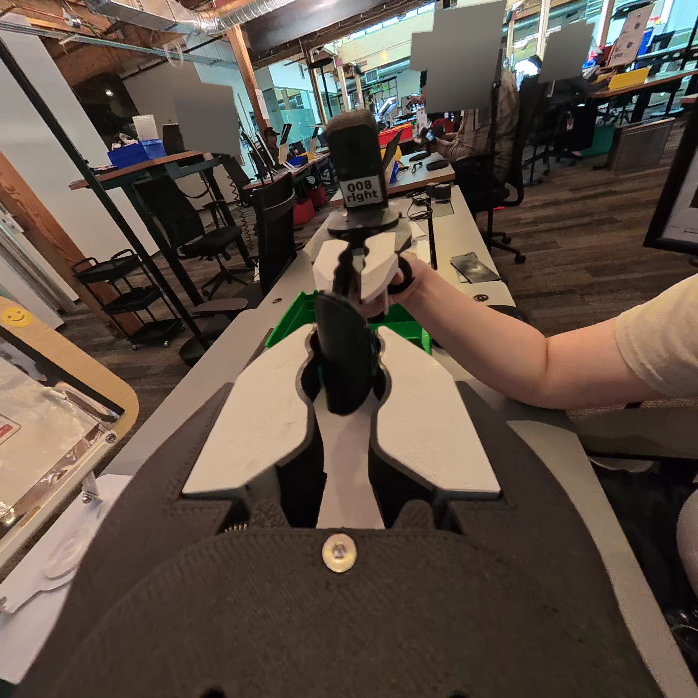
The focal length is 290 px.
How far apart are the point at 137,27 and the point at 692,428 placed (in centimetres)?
788.6

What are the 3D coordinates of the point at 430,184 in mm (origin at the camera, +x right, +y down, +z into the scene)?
(438, -881, 1565)

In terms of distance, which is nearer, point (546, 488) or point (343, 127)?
point (546, 488)

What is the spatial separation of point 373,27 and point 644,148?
4.701 metres

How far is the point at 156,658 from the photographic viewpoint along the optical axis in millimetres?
39

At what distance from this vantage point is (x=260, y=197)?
1035 millimetres

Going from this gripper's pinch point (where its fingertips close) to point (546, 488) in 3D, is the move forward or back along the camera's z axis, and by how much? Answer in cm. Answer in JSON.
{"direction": "back", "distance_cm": 8.0}

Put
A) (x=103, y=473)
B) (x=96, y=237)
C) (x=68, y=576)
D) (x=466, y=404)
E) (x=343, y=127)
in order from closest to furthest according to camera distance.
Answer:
(x=466, y=404), (x=343, y=127), (x=68, y=576), (x=103, y=473), (x=96, y=237)

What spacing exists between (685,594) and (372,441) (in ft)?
1.754

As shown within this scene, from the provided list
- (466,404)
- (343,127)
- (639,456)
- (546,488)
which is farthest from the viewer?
(639,456)

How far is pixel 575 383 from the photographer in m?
0.352

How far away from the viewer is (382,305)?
306mm

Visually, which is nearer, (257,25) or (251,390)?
(251,390)

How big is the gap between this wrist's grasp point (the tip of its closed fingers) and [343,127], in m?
0.204

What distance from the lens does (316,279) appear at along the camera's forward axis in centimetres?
23.9

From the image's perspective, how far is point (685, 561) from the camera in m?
0.340

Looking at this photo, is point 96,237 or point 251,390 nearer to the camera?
point 251,390

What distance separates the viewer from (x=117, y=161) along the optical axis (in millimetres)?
1915

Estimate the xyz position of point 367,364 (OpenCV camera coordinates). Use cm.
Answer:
(0.7, 0.6, 10.7)

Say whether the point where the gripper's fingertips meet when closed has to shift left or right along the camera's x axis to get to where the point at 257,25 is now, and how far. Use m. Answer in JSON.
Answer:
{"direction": "left", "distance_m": 1.490}

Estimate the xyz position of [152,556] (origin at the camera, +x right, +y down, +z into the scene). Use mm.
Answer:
(-35, 37, 52)

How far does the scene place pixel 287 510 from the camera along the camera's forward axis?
0.388 m

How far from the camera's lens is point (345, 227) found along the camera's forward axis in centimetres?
28.3

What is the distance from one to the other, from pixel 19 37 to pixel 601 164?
7.292m

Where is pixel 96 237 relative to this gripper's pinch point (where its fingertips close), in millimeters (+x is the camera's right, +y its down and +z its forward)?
(-3701, -1628, 4156)

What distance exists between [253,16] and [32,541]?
21.776 feet

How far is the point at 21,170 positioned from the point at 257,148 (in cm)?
284.7
